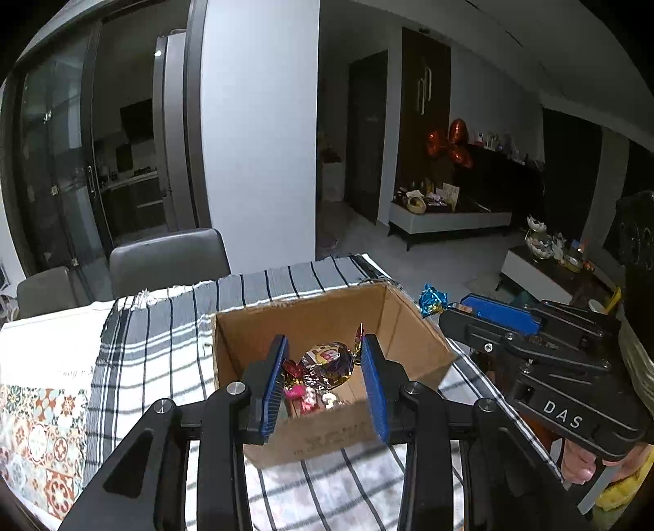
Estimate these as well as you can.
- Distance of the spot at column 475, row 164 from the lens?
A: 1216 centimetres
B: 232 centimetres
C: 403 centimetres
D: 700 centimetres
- B
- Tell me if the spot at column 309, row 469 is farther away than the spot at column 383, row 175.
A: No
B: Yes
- A
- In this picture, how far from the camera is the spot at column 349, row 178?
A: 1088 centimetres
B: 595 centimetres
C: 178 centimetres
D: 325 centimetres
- D
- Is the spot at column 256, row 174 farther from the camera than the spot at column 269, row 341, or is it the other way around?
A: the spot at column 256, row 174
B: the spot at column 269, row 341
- A
